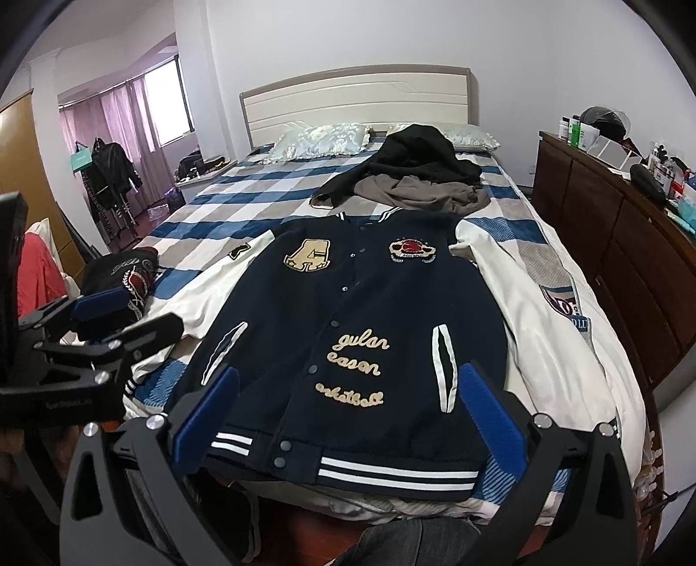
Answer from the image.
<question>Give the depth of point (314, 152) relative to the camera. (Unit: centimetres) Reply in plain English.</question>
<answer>The depth is 158 cm.</answer>
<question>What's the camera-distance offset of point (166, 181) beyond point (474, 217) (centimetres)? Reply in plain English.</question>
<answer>Approximately 274 cm.</answer>
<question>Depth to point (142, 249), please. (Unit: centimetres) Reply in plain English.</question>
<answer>It's about 74 cm away.</answer>
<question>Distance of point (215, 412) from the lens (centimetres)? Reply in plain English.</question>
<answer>Roughly 9 cm.</answer>
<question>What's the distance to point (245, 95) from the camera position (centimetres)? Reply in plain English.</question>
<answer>Its depth is about 162 cm.</answer>
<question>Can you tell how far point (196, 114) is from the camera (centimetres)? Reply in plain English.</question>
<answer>178 cm.</answer>
